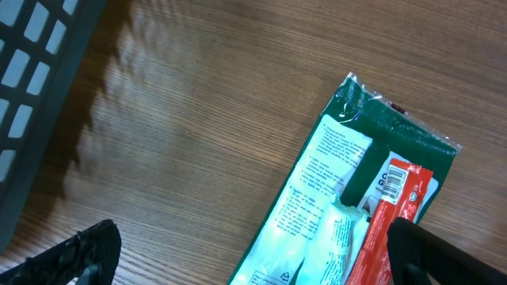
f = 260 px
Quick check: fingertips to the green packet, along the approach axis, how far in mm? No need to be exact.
Looking down the gripper's axis, the fingertips are behind the green packet by 154 mm.
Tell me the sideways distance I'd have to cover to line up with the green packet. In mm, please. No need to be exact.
The left/right gap between the gripper fingers and the green packet measures 107 mm to the right.
